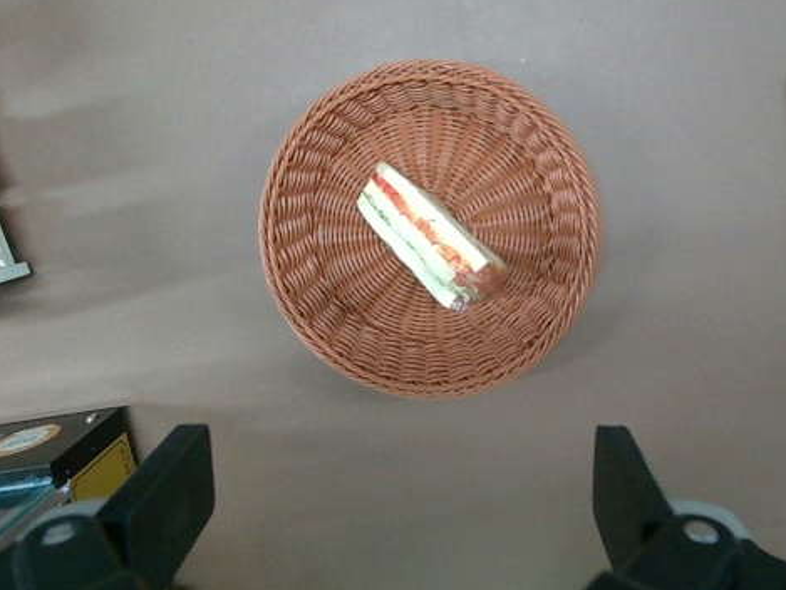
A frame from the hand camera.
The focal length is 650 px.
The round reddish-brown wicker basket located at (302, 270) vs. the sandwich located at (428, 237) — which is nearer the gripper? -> the sandwich
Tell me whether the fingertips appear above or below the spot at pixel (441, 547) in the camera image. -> above
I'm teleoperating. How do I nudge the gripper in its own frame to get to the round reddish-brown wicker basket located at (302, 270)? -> 5.0 inches left, 2.3 inches down, 16.8 inches forward
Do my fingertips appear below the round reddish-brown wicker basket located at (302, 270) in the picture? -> yes
